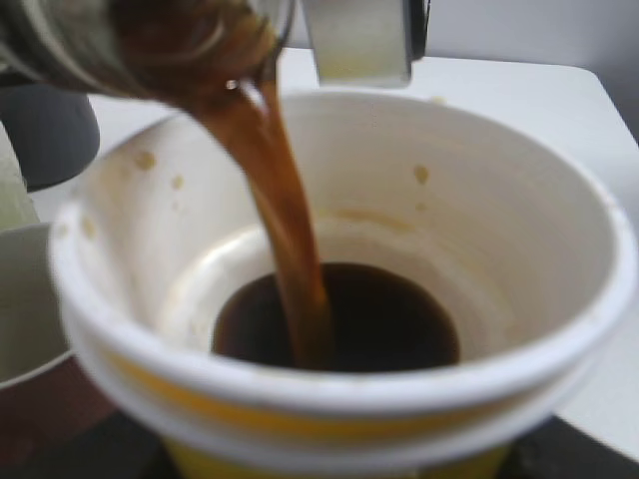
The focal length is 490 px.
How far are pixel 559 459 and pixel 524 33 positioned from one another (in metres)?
0.60

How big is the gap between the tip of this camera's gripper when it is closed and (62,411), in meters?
0.08

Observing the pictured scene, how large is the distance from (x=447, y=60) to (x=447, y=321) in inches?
21.77

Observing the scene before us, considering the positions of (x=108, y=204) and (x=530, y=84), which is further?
(x=530, y=84)

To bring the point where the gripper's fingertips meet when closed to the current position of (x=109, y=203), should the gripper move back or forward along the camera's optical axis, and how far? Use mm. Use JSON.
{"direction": "back", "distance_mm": 40}

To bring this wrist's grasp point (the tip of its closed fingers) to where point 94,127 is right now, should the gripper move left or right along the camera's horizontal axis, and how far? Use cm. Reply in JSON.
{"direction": "left", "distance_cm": 18.4}

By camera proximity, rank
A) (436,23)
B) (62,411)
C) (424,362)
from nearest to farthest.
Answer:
(424,362)
(62,411)
(436,23)

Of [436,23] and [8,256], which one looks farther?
[436,23]

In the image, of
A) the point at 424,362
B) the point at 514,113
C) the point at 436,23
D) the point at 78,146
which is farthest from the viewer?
the point at 436,23

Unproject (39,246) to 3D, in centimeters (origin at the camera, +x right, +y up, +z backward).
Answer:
(-10.7, -0.9, -19.0)

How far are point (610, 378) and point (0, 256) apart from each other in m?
0.30

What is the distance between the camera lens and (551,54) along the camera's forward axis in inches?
22.67

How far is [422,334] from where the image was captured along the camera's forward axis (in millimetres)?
102

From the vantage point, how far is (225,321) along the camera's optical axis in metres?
0.10

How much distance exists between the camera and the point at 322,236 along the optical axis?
114mm

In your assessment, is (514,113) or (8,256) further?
(514,113)

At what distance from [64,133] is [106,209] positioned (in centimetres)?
33.0

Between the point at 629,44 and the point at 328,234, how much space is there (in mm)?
591

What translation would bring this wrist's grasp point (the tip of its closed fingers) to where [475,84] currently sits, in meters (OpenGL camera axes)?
(0.168, 0.187, -0.420)

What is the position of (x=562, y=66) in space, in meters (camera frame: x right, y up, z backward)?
(0.285, 0.183, -0.582)

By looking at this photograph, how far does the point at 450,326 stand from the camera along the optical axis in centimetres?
10.2

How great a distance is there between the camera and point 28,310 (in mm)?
200

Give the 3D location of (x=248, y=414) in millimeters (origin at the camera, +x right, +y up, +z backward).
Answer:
(-7, -20, -51)

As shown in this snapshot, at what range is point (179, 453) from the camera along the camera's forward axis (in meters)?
0.06

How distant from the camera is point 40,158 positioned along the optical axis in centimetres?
35.6

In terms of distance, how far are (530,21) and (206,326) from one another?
58.4 cm

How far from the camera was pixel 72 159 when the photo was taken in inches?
14.76
